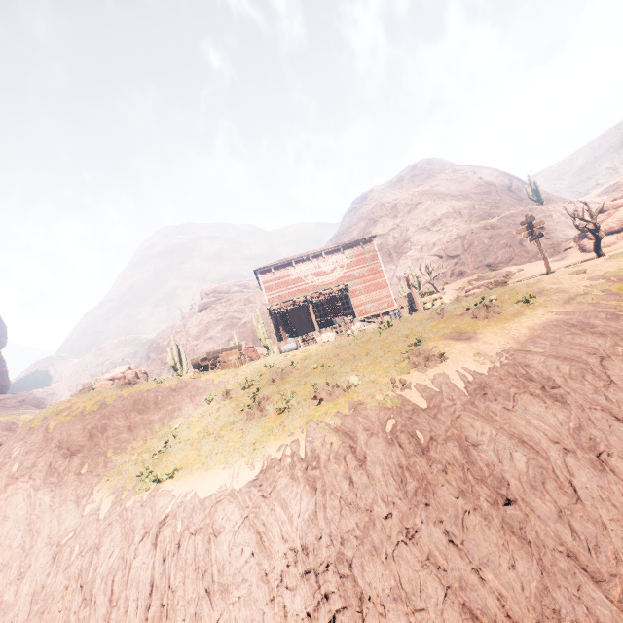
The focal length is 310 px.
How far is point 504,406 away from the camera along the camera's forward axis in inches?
322

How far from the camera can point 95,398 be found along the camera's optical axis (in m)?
16.2

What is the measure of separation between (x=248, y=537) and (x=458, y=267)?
119ft

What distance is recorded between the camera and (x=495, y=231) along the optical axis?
3509 centimetres

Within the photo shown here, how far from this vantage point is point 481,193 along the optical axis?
52781 millimetres

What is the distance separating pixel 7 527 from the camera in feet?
33.8

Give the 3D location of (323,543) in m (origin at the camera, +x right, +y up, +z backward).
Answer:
(0.28, -5.28, -7.09)

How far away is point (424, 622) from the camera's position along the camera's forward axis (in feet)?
20.1

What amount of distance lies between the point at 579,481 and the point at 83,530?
549 inches

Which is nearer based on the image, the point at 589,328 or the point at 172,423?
the point at 589,328

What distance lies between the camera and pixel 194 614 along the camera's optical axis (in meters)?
6.98

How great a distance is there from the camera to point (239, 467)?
30.4ft

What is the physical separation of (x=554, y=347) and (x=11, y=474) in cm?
1943

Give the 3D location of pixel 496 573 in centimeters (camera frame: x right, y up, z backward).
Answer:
(371, -525, -623)

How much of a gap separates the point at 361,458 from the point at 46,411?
1635 centimetres

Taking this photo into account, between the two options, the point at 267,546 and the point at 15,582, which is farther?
the point at 15,582

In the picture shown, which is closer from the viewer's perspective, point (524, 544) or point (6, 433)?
point (524, 544)

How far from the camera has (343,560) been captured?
682 cm

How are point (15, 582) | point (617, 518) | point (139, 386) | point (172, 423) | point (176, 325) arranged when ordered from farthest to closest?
point (176, 325) > point (139, 386) > point (172, 423) > point (15, 582) > point (617, 518)

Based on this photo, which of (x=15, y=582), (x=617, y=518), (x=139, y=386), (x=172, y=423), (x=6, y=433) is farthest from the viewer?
(x=6, y=433)

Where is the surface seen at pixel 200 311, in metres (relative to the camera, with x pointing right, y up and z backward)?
(-23.21, -0.10, -64.88)

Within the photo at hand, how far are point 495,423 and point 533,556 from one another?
8.70 ft

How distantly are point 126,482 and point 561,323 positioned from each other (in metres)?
16.2
